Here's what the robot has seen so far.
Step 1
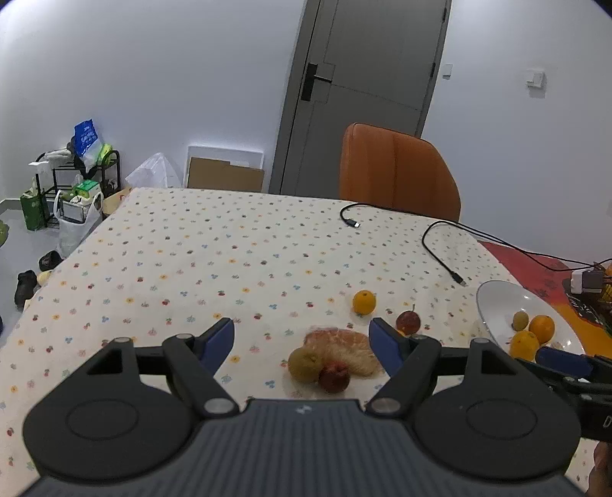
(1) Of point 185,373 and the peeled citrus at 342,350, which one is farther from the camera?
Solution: Looking at the peeled citrus at 342,350 and point 185,373, the one further back is the peeled citrus at 342,350.
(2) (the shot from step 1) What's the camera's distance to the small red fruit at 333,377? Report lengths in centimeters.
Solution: Looking through the camera, the small red fruit at 333,377 is about 20 centimetres away.
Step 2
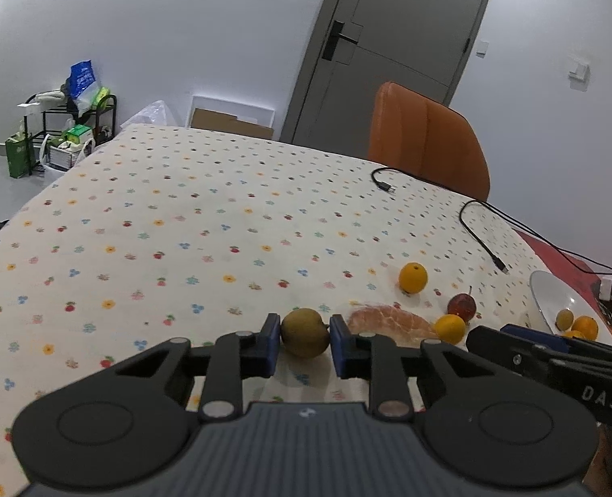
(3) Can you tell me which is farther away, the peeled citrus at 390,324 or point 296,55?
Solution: Depth comparison of the peeled citrus at 390,324 and point 296,55: the farther is point 296,55.
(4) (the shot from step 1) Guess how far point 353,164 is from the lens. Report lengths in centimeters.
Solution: By my estimate, point 353,164 is 59 centimetres from the camera.
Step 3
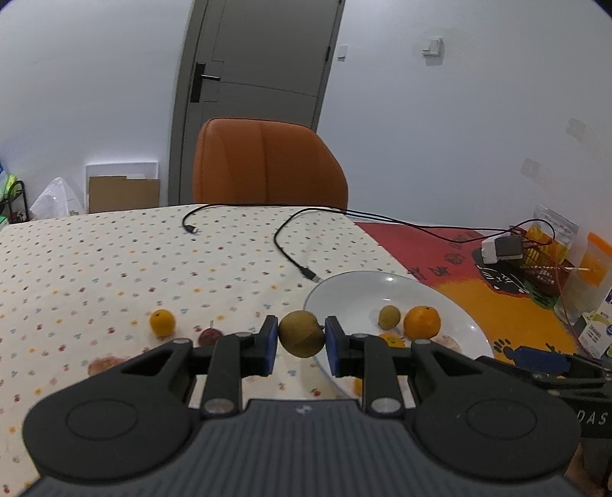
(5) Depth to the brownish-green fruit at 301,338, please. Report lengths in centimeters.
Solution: Along the camera's viewing axis, the brownish-green fruit at 301,338 is 14 centimetres out.
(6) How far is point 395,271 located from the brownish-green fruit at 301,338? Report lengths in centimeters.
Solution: The actual distance between point 395,271 and the brownish-green fruit at 301,338 is close to 33 centimetres.
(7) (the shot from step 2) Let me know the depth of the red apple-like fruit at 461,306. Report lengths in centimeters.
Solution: The z-distance from the camera to the red apple-like fruit at 461,306 is 22 centimetres.
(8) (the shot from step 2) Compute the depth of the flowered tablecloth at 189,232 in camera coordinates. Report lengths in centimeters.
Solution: The scene depth at the flowered tablecloth at 189,232 is 22 centimetres.
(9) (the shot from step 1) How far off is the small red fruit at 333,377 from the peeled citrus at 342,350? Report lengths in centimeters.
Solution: Measured in 3D, the distance from the peeled citrus at 342,350 to the small red fruit at 333,377 is 3 centimetres.
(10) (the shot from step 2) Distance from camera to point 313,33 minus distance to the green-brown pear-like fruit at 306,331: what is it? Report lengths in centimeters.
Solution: The depth of point 313,33 exceeds that of the green-brown pear-like fruit at 306,331 by 112 centimetres.
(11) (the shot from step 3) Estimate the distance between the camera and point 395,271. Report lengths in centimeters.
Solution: From where the picture was taken, point 395,271 is about 43 centimetres away.
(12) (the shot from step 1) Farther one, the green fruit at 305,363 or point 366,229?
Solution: Comparing how far the green fruit at 305,363 and point 366,229 are from the camera, the farther is point 366,229.
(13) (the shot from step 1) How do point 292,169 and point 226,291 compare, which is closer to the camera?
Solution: Depth-wise, of point 292,169 and point 226,291, the nearer is point 226,291.
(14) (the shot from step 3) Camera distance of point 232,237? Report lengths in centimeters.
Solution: The picture puts point 232,237 at a depth of 43 centimetres.
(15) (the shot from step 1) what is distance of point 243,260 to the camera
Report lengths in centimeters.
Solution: Looking through the camera, point 243,260 is about 33 centimetres away.
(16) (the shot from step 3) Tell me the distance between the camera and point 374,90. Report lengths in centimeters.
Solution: From where the picture was taken, point 374,90 is about 119 centimetres away.
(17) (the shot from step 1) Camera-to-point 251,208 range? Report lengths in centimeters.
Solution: Along the camera's viewing axis, point 251,208 is 45 centimetres out.
